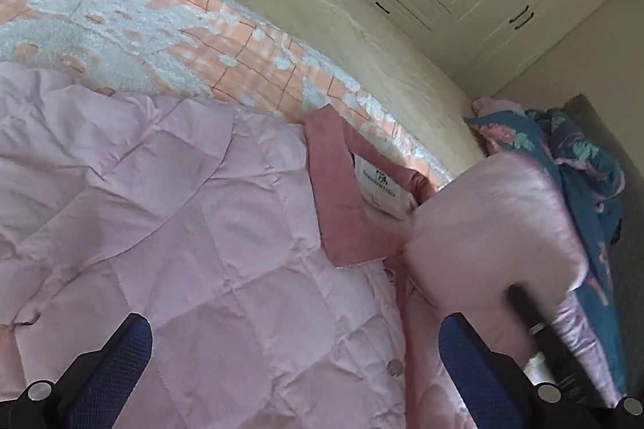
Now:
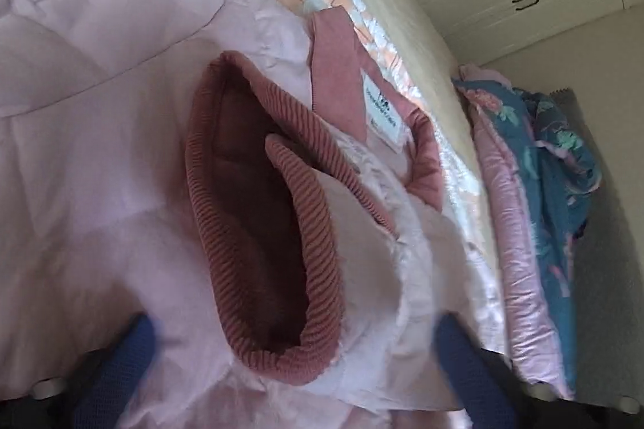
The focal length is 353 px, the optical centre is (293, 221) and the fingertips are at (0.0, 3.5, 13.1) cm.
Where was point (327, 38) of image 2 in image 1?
[319, 141]
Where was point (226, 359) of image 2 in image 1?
[264, 394]
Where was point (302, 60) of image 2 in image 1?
[301, 167]
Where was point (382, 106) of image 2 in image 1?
[380, 182]
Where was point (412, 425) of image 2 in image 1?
out of view
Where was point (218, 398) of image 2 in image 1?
[259, 420]
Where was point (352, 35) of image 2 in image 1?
[342, 130]
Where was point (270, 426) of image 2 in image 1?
out of view
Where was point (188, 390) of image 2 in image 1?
[239, 414]
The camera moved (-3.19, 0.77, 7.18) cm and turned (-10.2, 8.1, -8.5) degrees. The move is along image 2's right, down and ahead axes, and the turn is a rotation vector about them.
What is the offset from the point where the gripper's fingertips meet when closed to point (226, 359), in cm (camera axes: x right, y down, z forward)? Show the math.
In image 1: (264, 394)
Lens distortion: too large to triangulate
Depth ≈ 12.9 cm
Right of the camera ≈ -2.6 cm
Down from the camera ≈ 5.4 cm
Offset = (right, down, depth) - fingertips = (-2.6, 5.4, 12.9) - (0.0, 3.5, 13.1) = (-2.6, 1.9, -0.2) cm
Is that point where the fingertips would close? no
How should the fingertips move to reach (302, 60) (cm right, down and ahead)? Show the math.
In image 1: (301, 167)
Lens distortion: small
Without the rotation = (301, 167) rotated by (10.2, -8.1, 8.5) degrees = (263, 98)
Shift in x = 263 - 302 = -39 px
Pixels from centre = 263 - 293 = -30 px
Depth = (focal length × move right - pixels from centre × move ahead) / shift = (353 × (-3.19) - (-30) × 7.18) / (-39) = (-1126.07 - (-215.4)) / (-39) = -910.67 / (-39) = 23.4 cm
Right of the camera ≈ 0.7 cm
Down from the camera ≈ -11.6 cm
Offset = (right, down, depth) - fingertips = (0.7, -11.6, 23.4) - (0.0, 3.5, 13.1) = (0.7, -15.1, 10.3) cm
Is that point where the fingertips would close? no
